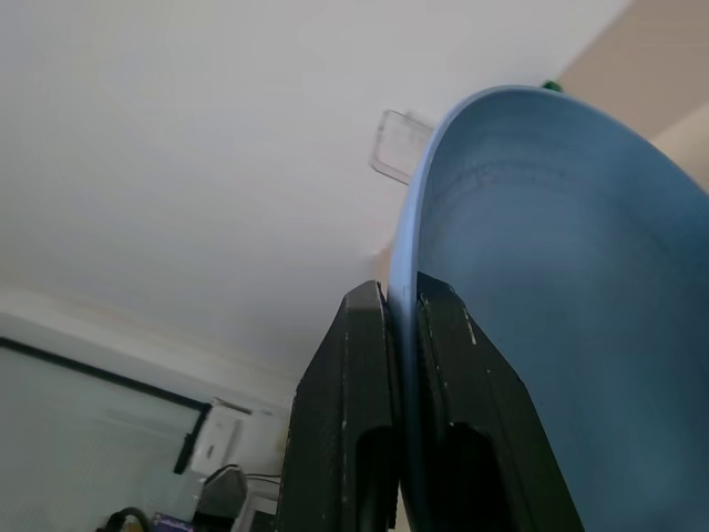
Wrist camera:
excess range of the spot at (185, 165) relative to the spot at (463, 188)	67.9 cm
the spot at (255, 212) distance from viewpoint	87.8 cm
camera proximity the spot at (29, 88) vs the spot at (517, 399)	the spot at (517, 399)
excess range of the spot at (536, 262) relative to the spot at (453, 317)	8.5 cm
